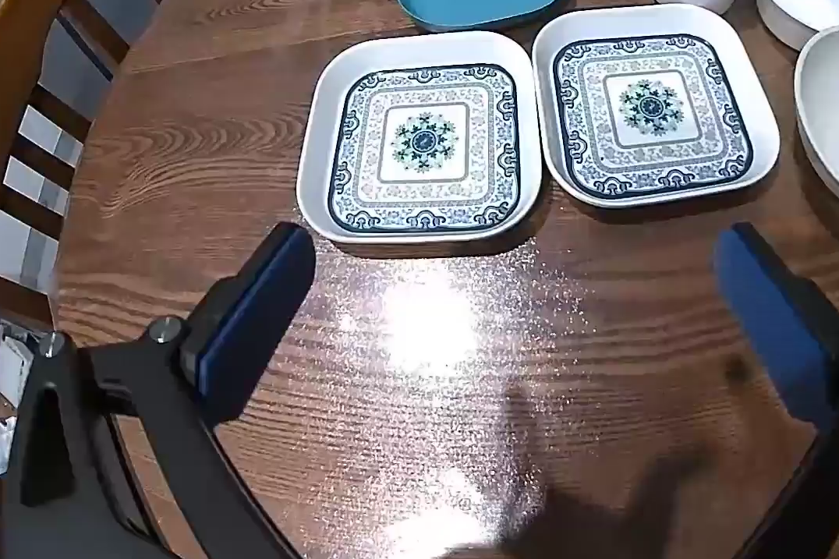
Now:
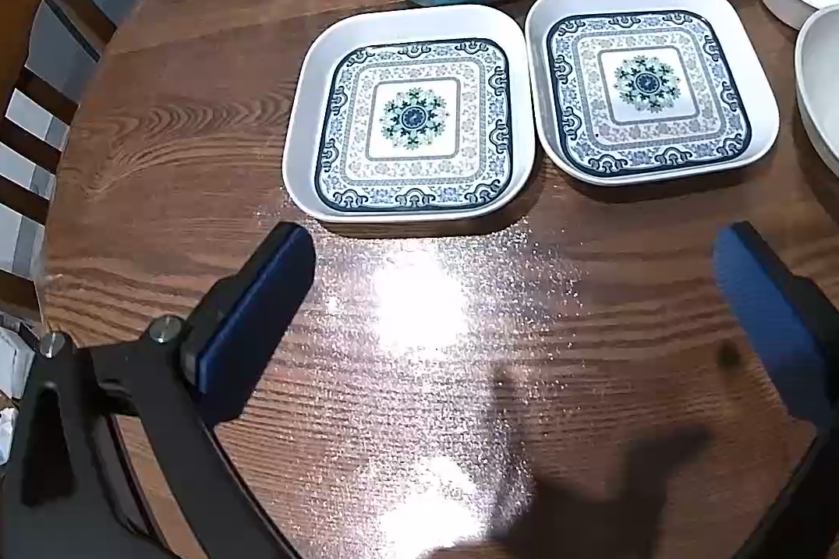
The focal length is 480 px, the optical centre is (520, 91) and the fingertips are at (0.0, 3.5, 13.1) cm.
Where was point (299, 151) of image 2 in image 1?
[312, 173]
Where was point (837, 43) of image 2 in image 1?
[837, 64]
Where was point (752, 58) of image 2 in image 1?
[753, 80]
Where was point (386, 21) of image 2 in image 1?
[396, 47]
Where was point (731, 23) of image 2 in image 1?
[733, 46]
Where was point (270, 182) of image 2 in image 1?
[284, 202]
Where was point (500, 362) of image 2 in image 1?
[507, 377]
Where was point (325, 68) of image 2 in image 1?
[337, 92]
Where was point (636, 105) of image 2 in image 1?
[640, 129]
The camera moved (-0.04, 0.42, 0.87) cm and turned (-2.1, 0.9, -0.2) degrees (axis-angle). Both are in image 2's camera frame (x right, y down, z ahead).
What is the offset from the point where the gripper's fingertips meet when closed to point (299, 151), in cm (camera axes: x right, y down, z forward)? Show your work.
Same point in image 1: (312, 173)
Lens distortion: too large to triangulate
Depth ≈ 26.0 cm
Right of the camera ≈ -13.1 cm
Down from the camera ≈ 3.5 cm
Offset = (right, down, depth) - fingertips = (-13.1, 3.5, 26.0) - (0.0, 3.5, 13.1) = (-13.1, 0.0, 12.9) cm
Between the fingers? no
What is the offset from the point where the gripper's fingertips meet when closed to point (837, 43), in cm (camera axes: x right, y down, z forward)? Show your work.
Same point in image 1: (837, 64)
Lens distortion: too large to triangulate
Depth ≈ 25.9 cm
Right of the camera ≈ 20.4 cm
Down from the camera ≈ -3.1 cm
Offset = (right, down, depth) - fingertips = (20.4, -3.1, 25.9) - (0.0, 3.5, 13.1) = (20.4, -6.6, 12.8) cm
Between the fingers? no
